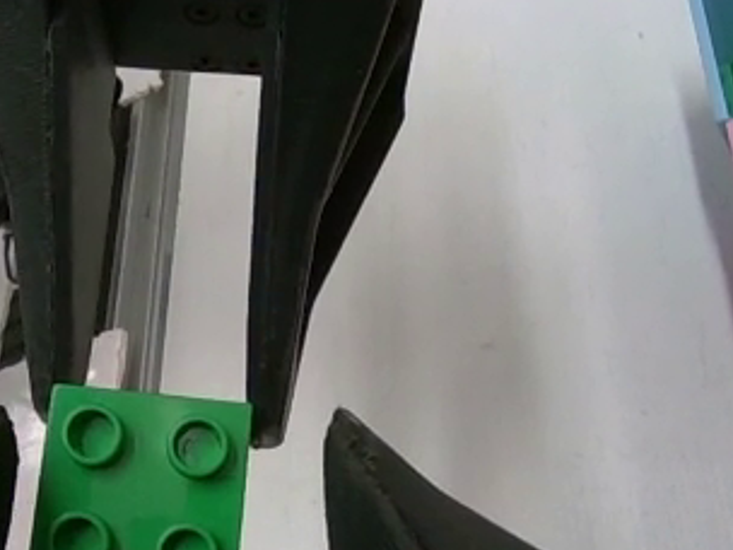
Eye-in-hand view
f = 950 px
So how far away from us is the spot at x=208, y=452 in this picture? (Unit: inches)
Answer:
5 in
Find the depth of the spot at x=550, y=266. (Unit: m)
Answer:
0.46 m
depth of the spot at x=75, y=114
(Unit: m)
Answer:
0.15 m
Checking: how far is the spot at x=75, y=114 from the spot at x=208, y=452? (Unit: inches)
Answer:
2 in
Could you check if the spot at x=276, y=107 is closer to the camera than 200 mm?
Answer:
yes
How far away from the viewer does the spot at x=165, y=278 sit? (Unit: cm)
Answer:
60 cm
